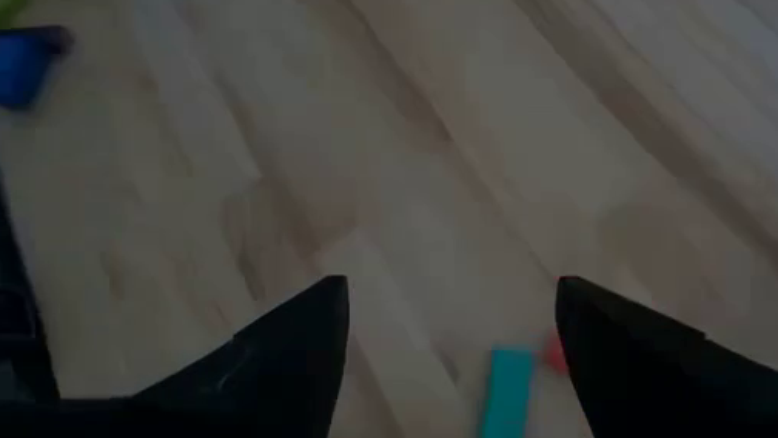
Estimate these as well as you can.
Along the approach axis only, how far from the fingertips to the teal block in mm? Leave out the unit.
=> 144
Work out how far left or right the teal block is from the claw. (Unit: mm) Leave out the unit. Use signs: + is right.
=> 45
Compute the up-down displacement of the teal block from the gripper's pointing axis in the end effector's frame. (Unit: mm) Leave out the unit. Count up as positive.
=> -163
